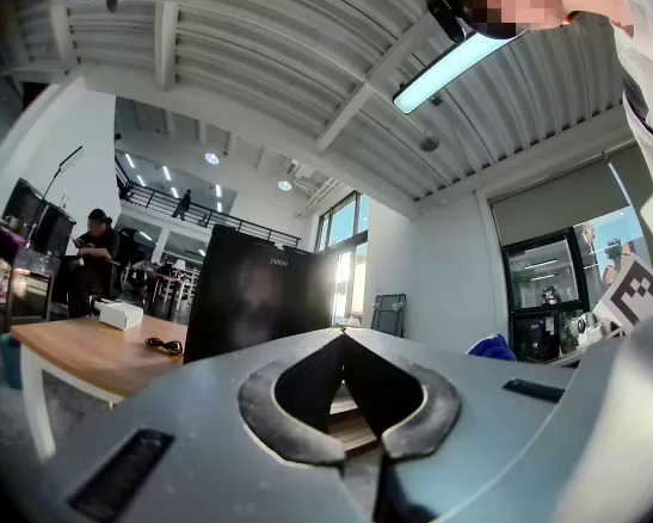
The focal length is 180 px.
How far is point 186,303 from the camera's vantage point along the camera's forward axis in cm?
420.3

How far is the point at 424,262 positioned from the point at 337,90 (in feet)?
8.243

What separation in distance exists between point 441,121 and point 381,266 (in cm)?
254.2

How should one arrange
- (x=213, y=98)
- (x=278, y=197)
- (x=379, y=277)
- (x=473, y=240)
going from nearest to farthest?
(x=213, y=98), (x=473, y=240), (x=379, y=277), (x=278, y=197)

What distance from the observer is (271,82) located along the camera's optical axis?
1218mm

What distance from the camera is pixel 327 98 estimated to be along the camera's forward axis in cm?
135.9

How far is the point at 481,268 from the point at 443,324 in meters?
0.883

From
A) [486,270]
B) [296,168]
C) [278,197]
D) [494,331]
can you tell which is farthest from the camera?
[278,197]

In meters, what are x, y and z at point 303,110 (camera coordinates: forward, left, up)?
(1.523, 0.272, 1.584)

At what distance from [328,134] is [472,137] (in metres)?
1.669

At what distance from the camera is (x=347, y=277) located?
16.094 ft

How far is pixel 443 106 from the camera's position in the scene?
3.828 feet

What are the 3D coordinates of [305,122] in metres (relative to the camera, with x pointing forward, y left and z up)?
(1.660, 0.267, 1.535)

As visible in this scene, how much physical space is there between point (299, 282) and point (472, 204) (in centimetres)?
269.4

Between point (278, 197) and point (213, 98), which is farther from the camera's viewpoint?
point (278, 197)

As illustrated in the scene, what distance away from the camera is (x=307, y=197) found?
6.754m

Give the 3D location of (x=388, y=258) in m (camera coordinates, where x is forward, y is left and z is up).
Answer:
(3.209, -1.146, 0.044)

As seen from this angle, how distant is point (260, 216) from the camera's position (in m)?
6.160

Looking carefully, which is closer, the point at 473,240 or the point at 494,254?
the point at 494,254

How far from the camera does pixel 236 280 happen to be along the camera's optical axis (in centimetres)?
47.8

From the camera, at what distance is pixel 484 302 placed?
5.528 ft

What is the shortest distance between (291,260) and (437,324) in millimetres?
2407

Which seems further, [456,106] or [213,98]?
[213,98]
